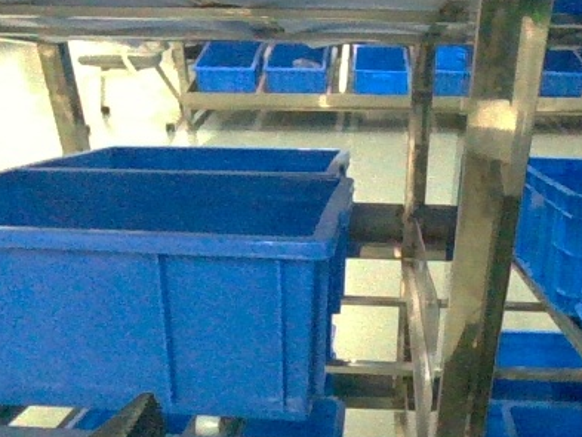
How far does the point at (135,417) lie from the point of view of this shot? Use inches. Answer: Approximately 3.6 in.
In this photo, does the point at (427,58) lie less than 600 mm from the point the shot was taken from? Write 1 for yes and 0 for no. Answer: 0
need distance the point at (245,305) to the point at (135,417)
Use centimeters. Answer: 41.0 cm
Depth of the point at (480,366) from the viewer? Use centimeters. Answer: 40.1 cm or so.
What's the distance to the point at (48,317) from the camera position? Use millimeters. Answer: That's 532 mm.
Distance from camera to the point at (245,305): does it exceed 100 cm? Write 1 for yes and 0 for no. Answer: 0
